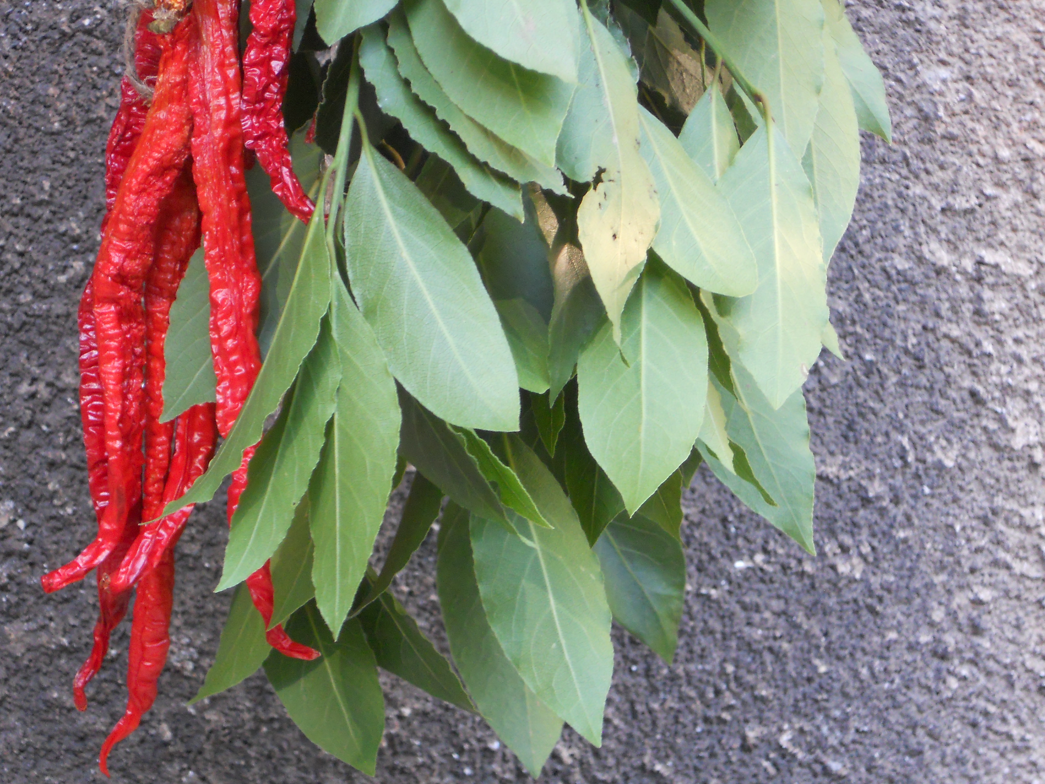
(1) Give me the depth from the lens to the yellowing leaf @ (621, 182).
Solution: Approx. 11.9 in.
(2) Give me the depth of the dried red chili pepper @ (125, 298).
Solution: Approx. 13.8 in.
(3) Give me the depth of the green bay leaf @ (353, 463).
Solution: Approx. 11.8 in.
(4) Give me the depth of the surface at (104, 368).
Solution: Approx. 13.9 in.
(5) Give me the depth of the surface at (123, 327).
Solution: Approx. 13.9 in.
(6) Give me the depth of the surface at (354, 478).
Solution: Approx. 11.7 in.
